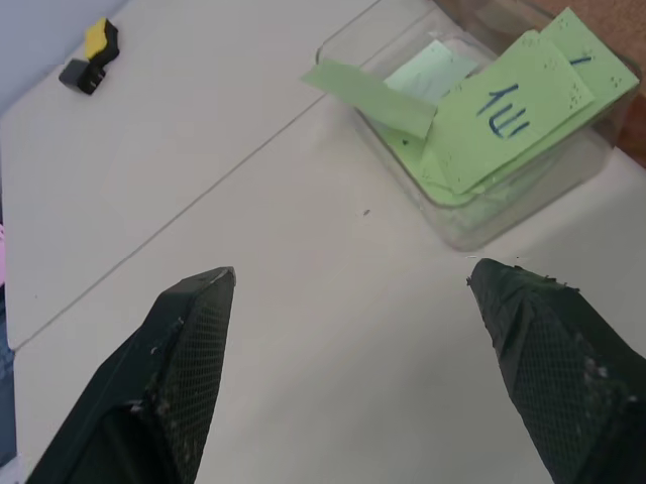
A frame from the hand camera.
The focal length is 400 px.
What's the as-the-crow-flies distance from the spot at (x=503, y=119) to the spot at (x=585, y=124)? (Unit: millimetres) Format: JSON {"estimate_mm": 36}
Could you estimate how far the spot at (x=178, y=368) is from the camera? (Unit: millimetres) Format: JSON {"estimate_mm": 64}
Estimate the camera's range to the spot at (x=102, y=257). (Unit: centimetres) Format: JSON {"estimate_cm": 35.1}
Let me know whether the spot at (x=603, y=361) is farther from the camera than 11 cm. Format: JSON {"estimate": false}
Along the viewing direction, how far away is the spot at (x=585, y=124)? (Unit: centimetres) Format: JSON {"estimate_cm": 17.2}
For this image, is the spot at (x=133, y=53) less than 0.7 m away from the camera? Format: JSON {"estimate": true}
